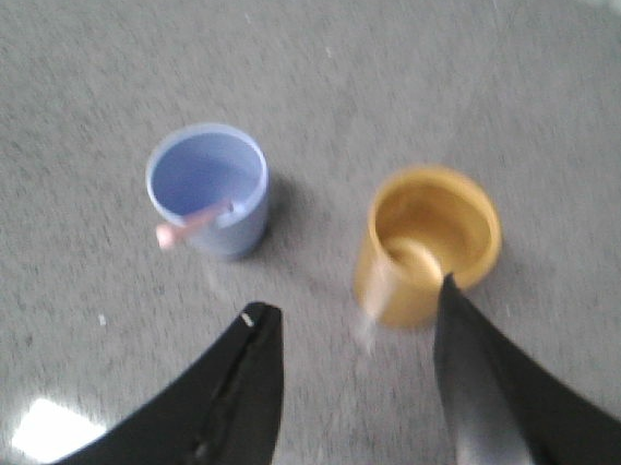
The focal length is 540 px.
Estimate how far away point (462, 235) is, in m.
0.374
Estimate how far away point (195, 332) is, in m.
0.419
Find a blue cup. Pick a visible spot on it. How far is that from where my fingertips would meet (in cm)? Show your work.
Where the fingertips would meet: at (359, 337), depth ≈ 11.7 cm
Blue cup: at (207, 164), depth ≈ 40.6 cm
Ahead = object depth − fingertip depth = 40.6 − 11.7 = 28.9 cm
Right of the fingertips ≈ -10.7 cm
Down from the fingertips ≈ -5.2 cm
Distance = √(ahead² + right² + down²) = √(28.9² + (-10.7)² + (-5.2)²) = 31.3 cm
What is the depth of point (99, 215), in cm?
45.6
